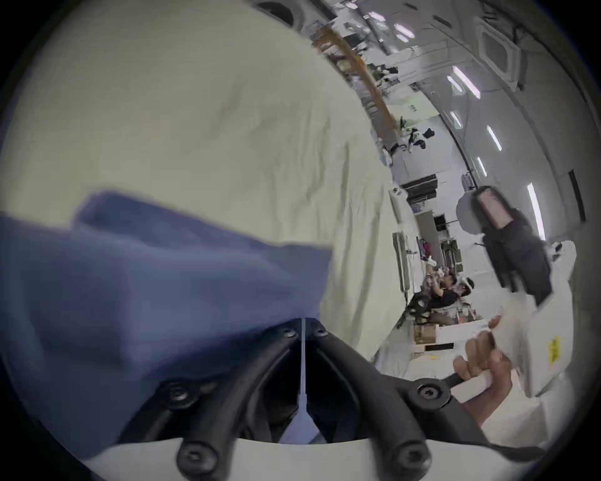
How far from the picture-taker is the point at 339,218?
0.236 metres

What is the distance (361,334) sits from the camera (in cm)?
21.9

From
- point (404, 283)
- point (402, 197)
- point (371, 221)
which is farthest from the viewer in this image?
point (402, 197)

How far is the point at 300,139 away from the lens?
8.10 inches

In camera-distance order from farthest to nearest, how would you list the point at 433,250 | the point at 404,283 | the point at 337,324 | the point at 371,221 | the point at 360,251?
the point at 433,250 → the point at 404,283 → the point at 371,221 → the point at 360,251 → the point at 337,324

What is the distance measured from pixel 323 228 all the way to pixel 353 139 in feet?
1.019

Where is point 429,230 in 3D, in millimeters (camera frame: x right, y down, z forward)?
(2584, -198, 2987)

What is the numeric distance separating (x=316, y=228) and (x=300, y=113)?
0.576 ft

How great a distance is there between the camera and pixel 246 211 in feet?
0.427

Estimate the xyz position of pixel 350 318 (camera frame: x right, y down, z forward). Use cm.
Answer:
(6.2, 9.8, 20.5)

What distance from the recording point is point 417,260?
23.45 inches

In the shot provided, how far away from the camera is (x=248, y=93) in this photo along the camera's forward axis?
14.9 cm

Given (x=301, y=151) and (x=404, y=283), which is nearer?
(x=301, y=151)

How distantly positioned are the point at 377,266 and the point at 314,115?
28.8 cm

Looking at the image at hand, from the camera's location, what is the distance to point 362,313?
229mm

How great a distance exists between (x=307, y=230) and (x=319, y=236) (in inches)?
0.74

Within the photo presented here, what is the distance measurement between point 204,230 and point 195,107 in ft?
0.352

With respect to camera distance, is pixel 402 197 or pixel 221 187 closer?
pixel 221 187

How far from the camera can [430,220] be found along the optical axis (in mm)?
2981

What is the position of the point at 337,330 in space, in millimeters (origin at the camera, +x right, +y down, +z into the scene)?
(42, 101, 182)

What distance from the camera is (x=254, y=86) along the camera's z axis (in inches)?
6.15

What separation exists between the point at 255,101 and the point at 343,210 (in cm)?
18.5

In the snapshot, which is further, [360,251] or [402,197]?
[402,197]
